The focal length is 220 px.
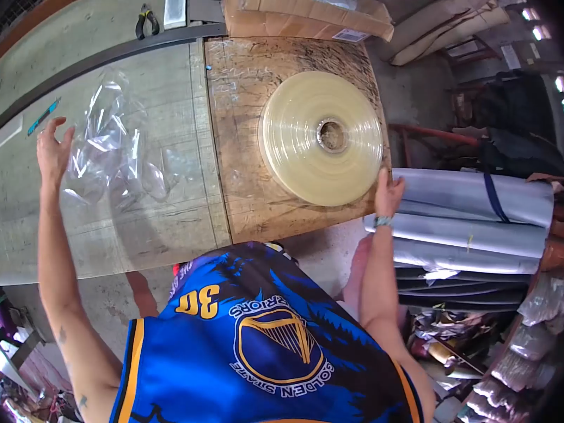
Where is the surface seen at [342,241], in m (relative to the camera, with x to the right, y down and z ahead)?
(0.479, 0.238, 1.663)

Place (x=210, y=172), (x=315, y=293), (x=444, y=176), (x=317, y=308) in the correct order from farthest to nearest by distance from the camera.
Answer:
(x=444, y=176) → (x=210, y=172) → (x=315, y=293) → (x=317, y=308)

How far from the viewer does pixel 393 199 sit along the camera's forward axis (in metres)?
0.485

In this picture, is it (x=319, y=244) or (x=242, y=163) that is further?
(x=319, y=244)

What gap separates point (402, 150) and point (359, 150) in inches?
52.87

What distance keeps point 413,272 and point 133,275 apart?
2.026m

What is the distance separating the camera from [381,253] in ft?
1.468

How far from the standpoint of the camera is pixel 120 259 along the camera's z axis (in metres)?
0.422

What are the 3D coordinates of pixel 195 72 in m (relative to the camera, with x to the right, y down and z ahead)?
(-0.206, -0.341, 0.420)

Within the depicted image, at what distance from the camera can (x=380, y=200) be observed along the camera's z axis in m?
0.483

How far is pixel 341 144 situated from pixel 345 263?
1.330 m

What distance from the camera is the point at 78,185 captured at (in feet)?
1.139

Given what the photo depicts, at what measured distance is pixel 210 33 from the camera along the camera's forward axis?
403 mm

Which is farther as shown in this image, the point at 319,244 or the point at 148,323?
the point at 319,244

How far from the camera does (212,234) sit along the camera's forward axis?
0.493 m

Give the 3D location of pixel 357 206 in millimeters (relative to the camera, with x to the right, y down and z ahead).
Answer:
(238, -15, 652)

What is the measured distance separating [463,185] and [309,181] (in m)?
0.913

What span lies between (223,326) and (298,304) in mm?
119

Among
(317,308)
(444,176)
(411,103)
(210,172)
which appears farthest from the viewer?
(411,103)

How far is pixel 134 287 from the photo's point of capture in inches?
44.66

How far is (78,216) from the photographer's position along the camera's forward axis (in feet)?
1.187

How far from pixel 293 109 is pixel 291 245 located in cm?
110.4

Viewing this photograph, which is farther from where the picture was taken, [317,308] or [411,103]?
[411,103]
